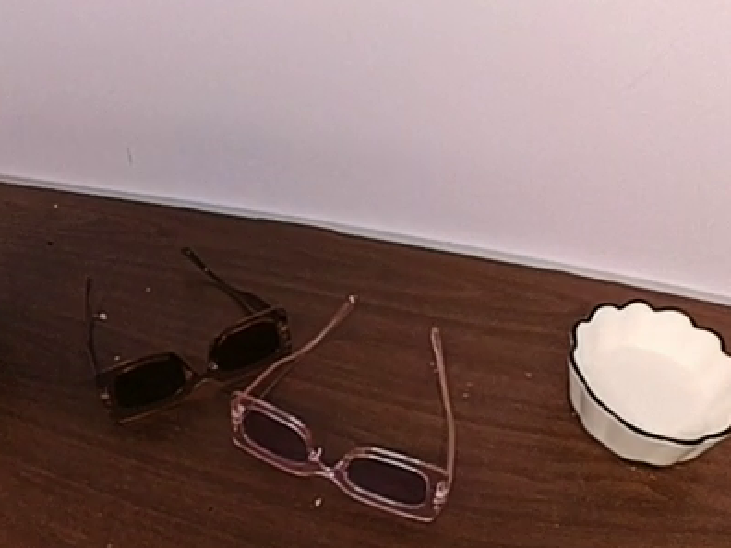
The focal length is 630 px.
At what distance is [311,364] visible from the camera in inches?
18.20

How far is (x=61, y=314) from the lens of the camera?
493mm

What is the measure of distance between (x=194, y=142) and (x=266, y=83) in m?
0.109

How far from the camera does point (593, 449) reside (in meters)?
0.403

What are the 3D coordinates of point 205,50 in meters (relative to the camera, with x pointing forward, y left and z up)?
(0.559, 0.151, 0.213)

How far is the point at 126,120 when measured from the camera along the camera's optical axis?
62.5 cm

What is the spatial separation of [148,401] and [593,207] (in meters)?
0.418

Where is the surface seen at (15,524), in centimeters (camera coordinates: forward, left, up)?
(33.2, 22.2, -15.7)

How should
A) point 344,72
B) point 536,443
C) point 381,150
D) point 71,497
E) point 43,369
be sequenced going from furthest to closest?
point 381,150
point 344,72
point 43,369
point 536,443
point 71,497

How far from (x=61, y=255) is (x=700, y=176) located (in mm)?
604

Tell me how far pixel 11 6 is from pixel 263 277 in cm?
42.6

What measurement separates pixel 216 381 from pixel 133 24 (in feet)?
1.204

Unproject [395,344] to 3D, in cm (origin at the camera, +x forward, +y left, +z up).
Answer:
(48.2, -2.4, -5.4)

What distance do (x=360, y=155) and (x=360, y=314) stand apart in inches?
6.45

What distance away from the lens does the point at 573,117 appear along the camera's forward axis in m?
0.514

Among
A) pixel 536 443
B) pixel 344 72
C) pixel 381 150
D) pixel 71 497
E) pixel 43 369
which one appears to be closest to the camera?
pixel 71 497

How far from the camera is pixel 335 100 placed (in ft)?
1.839

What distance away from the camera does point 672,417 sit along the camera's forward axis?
0.412 metres

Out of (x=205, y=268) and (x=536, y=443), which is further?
(x=205, y=268)

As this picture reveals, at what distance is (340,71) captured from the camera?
0.542 metres

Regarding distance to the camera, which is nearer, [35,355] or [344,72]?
[35,355]

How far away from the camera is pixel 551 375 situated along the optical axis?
1.505 feet
